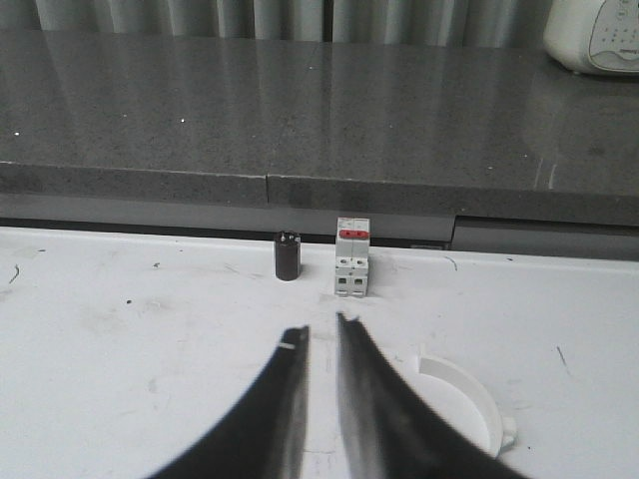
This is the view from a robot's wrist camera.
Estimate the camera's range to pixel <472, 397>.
It's 43.2 cm away.
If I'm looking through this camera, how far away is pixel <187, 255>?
Its depth is about 59.6 cm.
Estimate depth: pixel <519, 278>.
It's 56.8 cm away.
